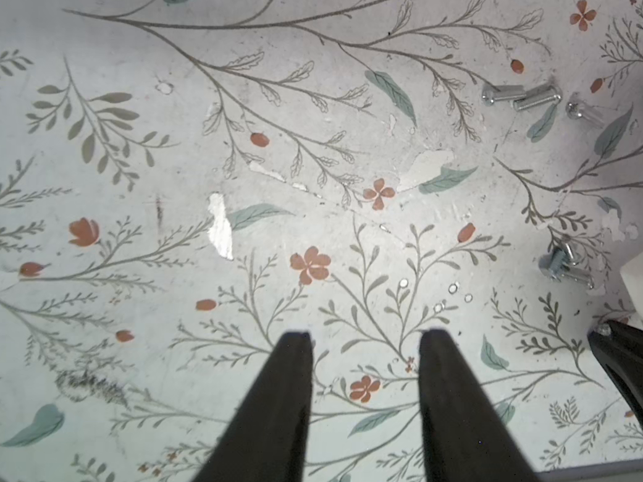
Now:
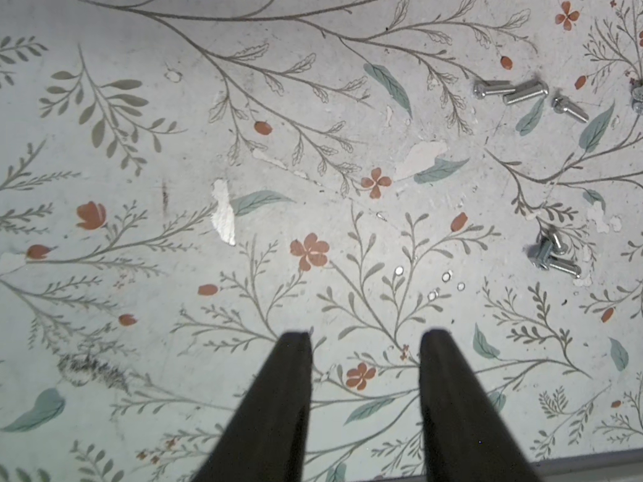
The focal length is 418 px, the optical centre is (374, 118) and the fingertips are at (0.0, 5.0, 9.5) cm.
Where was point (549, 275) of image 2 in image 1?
[561, 286]
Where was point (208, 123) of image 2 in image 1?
[202, 135]
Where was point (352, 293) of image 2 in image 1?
[355, 306]
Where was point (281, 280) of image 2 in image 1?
[281, 294]
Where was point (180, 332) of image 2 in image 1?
[179, 347]
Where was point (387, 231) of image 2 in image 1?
[391, 243]
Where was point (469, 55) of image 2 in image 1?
[477, 59]
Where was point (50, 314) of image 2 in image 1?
[46, 331]
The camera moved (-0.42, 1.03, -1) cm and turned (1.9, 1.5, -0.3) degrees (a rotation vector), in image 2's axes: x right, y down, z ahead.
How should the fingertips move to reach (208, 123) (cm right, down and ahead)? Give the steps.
In image 1: (202, 135)
Lens distortion: small
Without the rotation = (202, 135) rotated by (-1.9, -1.5, 0.3) degrees = (189, 148)
Shift in y = 148 - 123 = 25 px
Pixels from centre = 148 - 118 = 30 px
Depth = (focal length * move down - pixels from centre * move ahead) / shift = (418 * 1.03 - 30 * (-1)) / 25 = (430.54 - (-30)) / 25 = 460.54 / 25 = 18.4 cm
Right of the camera = (x - centre x) * depth / focal length = (208 - 374) * 18.4 / 418 = -7.3 cm
Down from the camera = (y - centre y) * depth / focal length = (123 - 118) * 18.4 / 418 = 0.2 cm
Offset = (right, down, depth) - fingertips = (-7.3, 0.2, 18.4) - (0.0, 5.0, 9.5) = (-7.3, -4.8, 8.9) cm
If I closed now, would that point be between the fingertips? no
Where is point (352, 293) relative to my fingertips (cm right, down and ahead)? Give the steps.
In image 1: (355, 306)
Lens distortion: small
Without the rotation = (355, 306) rotated by (-1.9, -1.5, 0.3) degrees = (343, 323)
Shift in y = 323 - 293 = 30 px
Pixels from centre = 323 - 118 = 205 px
Depth = (focal length * move down - pixels from centre * move ahead) / shift = (418 * 1.03 - 205 * (-1)) / 30 = (430.54 - (-205)) / 30 = 635.54 / 30 = 21.2 cm
Right of the camera: about -1.1 cm
Down from the camera: about 8.4 cm
Offset = (right, down, depth) - fingertips = (-1.1, 8.4, 21.2) - (0.0, 5.0, 9.5) = (-1.1, 3.4, 11.7) cm
If I closed now, would that point be between the fingertips? no
